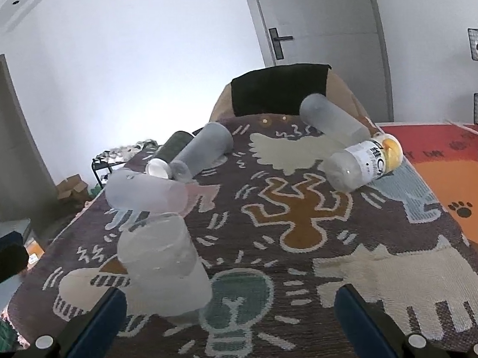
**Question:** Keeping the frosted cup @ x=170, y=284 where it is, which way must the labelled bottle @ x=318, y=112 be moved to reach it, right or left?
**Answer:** left

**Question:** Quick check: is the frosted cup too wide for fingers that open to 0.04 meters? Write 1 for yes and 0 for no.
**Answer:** 1

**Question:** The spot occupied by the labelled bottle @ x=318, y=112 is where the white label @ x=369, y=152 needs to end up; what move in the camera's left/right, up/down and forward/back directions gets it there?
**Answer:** left by 0.00 meters / up by 0.14 meters / forward by 0.21 meters

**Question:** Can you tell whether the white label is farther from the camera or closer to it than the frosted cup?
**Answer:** farther

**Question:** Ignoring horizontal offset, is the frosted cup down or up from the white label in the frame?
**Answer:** down

